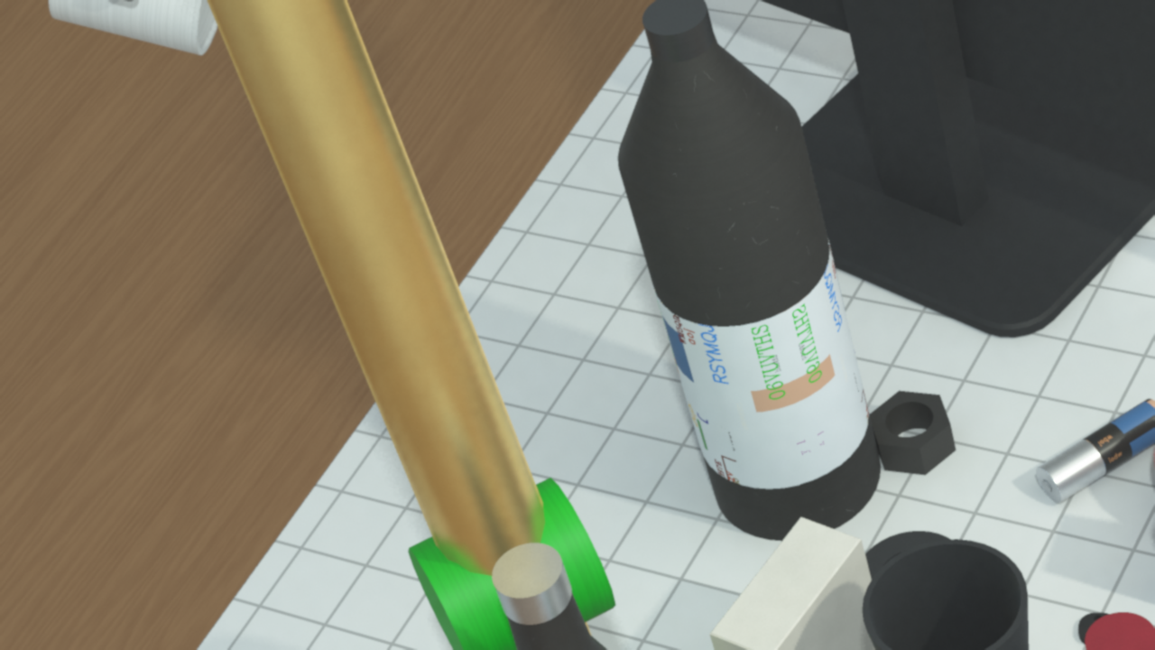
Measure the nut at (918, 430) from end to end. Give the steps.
Physical span ~ 3.9 cm
Endpoints: (876, 441), (950, 423)
Span in the image = sqrt((950 - 876)**2 + (441 - 423)**2) = 76 px
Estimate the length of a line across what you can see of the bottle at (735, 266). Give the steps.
Physical span ~ 8.7 cm
Endpoints: (653, 286), (829, 244)
Span in the image = sqrt((829 - 653)**2 + (286 - 244)**2) = 181 px
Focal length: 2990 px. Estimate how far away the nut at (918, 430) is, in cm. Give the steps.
Depth = focal length * physical span / span in the image = 2990 * 3.9 / 76 = 153.4 cm
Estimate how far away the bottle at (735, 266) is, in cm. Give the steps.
Depth = focal length * physical span / span in the image = 2990 * 8.7 / 181 = 143.7 cm
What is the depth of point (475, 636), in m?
1.310
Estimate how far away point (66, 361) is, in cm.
306.6
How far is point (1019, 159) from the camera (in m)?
1.681
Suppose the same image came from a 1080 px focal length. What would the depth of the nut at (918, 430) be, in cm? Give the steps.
Depth = focal length * physical span / span in the image = 1080 * 3.9 / 76 = 55.4 cm
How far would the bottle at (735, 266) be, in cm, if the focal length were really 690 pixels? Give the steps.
Depth = focal length * physical span / span in the image = 690 * 8.7 / 181 = 33.2 cm
